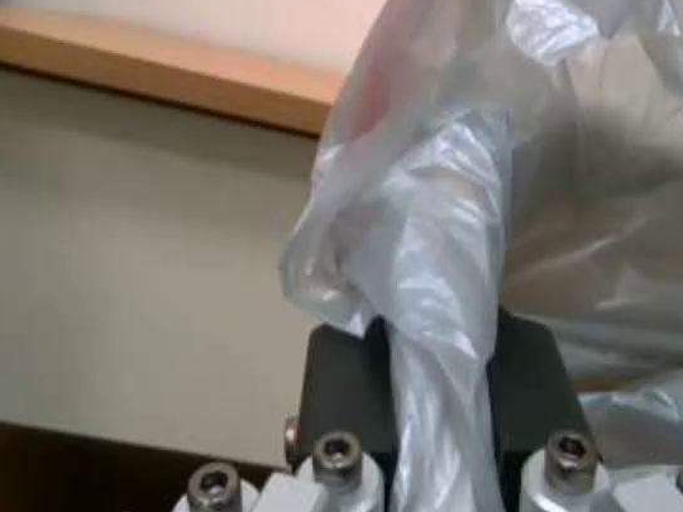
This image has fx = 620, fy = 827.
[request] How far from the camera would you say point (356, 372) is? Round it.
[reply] 12 cm
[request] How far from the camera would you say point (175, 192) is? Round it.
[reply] 31 cm
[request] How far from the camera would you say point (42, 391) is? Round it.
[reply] 33 cm
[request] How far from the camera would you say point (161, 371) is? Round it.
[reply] 33 cm
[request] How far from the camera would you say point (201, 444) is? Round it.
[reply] 34 cm
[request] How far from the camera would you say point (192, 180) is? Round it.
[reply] 31 cm
